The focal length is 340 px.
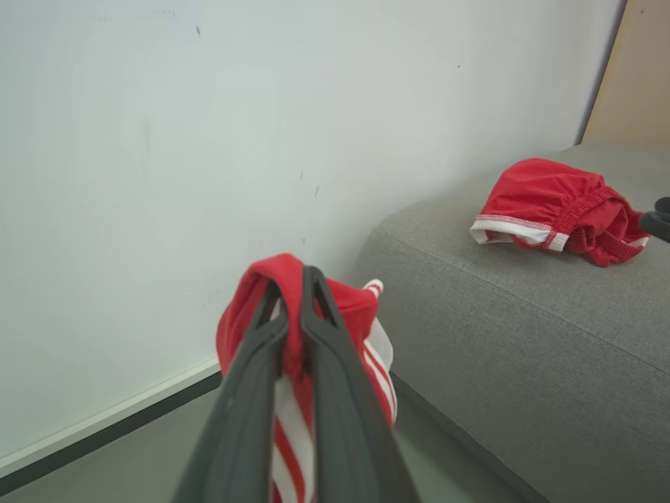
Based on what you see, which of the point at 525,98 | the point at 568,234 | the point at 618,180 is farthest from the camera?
the point at 525,98

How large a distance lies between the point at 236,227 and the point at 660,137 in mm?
1300

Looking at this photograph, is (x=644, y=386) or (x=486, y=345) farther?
(x=486, y=345)

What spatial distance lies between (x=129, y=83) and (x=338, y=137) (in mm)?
335

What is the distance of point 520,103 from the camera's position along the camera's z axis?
95.9 cm

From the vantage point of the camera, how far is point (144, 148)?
0.396 meters

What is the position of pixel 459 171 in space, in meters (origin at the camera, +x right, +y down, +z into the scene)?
(0.311, -0.200, 0.892)

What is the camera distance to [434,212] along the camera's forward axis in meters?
0.564

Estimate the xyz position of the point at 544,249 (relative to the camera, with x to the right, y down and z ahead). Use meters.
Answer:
(0.266, -0.002, 0.456)

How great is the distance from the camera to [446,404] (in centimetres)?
48.9

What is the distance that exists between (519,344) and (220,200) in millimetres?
433

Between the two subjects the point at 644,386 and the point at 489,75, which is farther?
the point at 489,75

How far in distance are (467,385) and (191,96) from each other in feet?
1.702

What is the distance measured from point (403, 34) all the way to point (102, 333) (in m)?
0.689

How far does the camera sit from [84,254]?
389 millimetres

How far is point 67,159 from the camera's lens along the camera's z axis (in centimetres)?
34.5

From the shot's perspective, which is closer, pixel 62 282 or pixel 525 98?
pixel 62 282

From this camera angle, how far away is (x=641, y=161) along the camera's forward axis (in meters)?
0.851

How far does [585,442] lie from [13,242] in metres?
0.667

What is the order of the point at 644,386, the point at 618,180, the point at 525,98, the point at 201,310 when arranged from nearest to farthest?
the point at 644,386, the point at 201,310, the point at 618,180, the point at 525,98

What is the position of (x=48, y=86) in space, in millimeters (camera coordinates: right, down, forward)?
(-297, -174, 312)

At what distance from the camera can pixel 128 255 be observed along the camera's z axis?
427 millimetres

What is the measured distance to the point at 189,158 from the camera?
0.439 m
